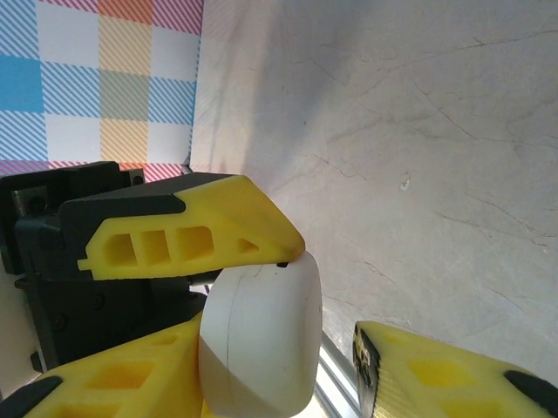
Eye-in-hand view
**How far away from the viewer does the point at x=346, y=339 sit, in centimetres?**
29.9 centimetres.

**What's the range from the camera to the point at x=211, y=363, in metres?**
0.083 metres.

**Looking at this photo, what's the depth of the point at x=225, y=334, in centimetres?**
8.3 centimetres.

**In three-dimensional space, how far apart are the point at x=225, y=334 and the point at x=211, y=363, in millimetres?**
8 millimetres.

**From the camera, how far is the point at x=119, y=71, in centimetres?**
62.2 centimetres.

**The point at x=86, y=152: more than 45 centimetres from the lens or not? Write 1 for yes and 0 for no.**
1

